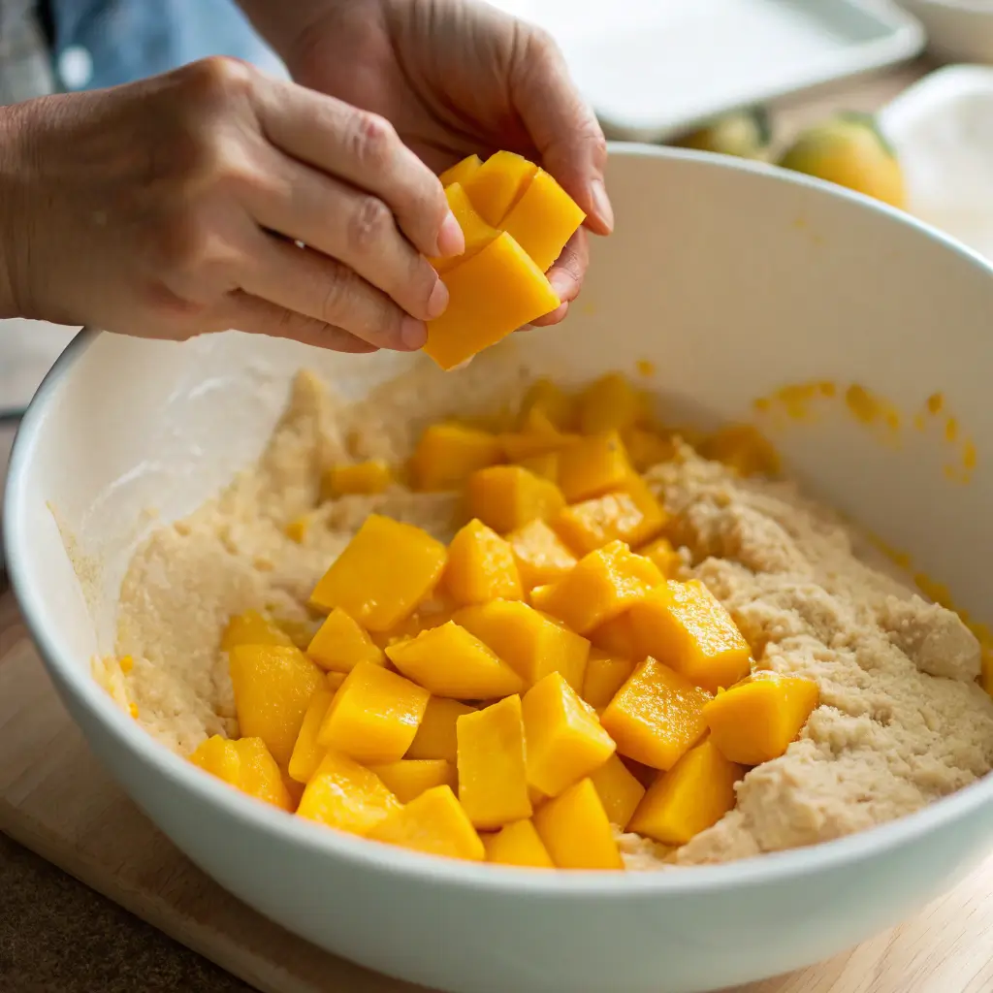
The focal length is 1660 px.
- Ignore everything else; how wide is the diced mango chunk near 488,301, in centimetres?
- Looks like 2.8 centimetres.
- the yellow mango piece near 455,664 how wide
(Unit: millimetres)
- Best guess: 24 millimetres.
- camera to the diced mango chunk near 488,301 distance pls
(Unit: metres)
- About 0.547 metres from the camera.
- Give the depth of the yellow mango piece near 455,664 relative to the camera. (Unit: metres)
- 0.562 metres from the camera.
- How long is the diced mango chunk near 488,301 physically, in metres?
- I'd guess 0.046 metres.
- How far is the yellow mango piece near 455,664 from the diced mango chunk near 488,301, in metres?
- Straight line: 0.123 metres.
